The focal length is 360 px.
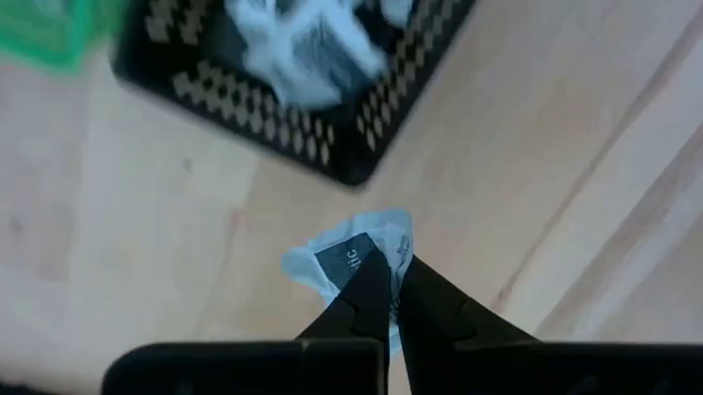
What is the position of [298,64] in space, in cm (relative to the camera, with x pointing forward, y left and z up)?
(18.2, 2.7, 6.7)

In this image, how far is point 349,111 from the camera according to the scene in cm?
19.1

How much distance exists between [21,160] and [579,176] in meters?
0.33

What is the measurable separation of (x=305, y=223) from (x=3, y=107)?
0.564 ft

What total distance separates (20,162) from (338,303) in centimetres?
23.2

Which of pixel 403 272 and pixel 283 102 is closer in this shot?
pixel 403 272

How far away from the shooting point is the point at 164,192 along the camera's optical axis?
214 millimetres

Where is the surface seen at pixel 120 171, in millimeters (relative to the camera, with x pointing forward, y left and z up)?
(208, 134, 15)

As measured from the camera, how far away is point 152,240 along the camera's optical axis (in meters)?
0.23

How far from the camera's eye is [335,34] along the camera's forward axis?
0.583ft

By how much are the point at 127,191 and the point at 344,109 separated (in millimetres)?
139

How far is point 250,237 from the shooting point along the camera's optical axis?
22.9 cm

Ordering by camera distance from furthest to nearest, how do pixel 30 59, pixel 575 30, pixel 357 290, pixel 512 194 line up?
1. pixel 512 194
2. pixel 575 30
3. pixel 30 59
4. pixel 357 290

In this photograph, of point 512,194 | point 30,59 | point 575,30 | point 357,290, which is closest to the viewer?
point 357,290

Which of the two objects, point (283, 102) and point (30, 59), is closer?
point (30, 59)

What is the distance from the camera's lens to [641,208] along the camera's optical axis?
22.8cm

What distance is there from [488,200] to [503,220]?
0.02 meters

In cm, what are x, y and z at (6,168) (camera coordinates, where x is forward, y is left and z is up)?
(20.5, 19.7, 1.7)

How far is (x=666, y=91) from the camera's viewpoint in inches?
7.73

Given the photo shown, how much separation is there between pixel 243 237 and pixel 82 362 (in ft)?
0.58

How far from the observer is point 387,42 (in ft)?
0.59

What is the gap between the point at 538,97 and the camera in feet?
0.64
